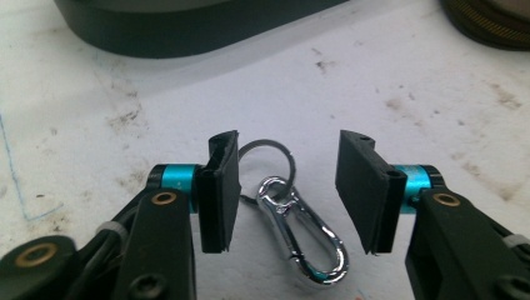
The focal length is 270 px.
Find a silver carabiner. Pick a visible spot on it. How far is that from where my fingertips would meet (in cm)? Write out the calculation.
Where the fingertips would meet: at (288, 168), depth ~ 11.4 cm
Silver carabiner: at (319, 278), depth ~ 10.0 cm
Ahead = object depth - fingertip depth = 10.0 - 11.4 = -1.4 cm
Right of the fingertips ~ 1.1 cm
Down from the fingertips ~ 4.0 cm
Total distance = sqrt(ahead**2 + right**2 + down**2) = sqrt((-1.4)**2 + 1.1**2 + 4.0**2) = 4.4 cm
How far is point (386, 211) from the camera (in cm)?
7.5
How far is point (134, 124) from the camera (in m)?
0.14
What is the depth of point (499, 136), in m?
0.15
